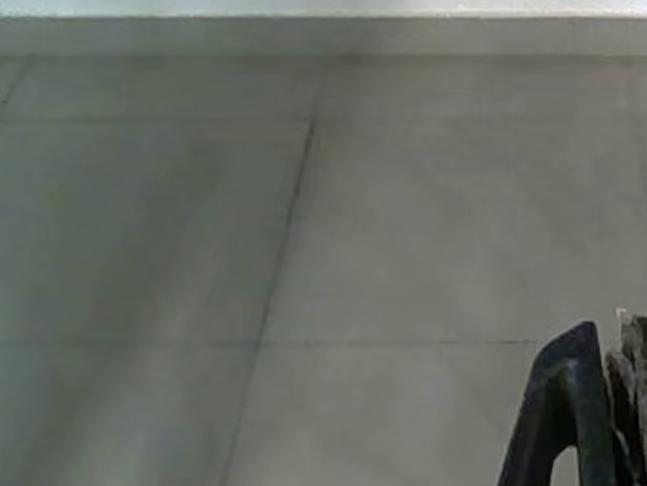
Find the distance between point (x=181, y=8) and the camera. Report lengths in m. Roughly 2.167 meters from the viewpoint.
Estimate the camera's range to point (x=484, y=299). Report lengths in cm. Depth: 144.0 centimeters.
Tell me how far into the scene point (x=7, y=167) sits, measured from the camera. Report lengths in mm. Roughly 1841 millimeters.
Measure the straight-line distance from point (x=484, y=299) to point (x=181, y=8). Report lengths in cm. Approximately 101.9 centimeters.
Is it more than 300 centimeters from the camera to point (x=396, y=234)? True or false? False.
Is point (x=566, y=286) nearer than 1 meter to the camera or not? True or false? False.
